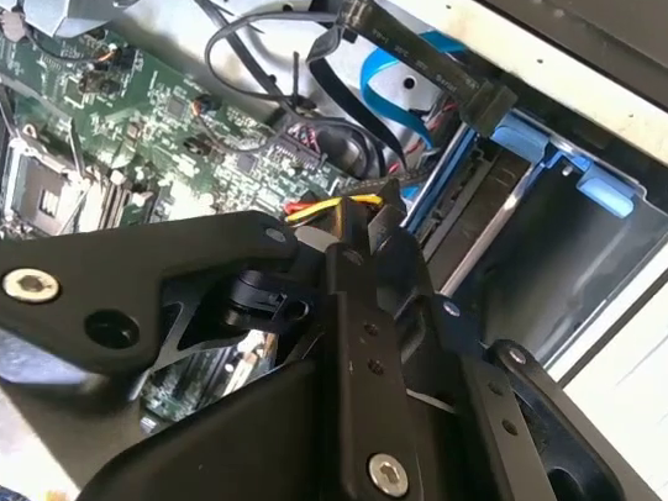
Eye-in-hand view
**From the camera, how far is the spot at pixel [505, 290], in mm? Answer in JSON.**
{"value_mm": 270}

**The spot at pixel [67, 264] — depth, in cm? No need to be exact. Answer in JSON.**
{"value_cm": 7}

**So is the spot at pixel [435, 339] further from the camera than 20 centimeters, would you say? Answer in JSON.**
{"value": false}

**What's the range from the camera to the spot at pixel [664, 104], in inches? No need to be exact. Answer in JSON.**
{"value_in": 5}

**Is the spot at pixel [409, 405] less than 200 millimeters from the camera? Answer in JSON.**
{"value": true}

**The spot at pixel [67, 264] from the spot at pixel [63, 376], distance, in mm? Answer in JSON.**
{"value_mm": 18}

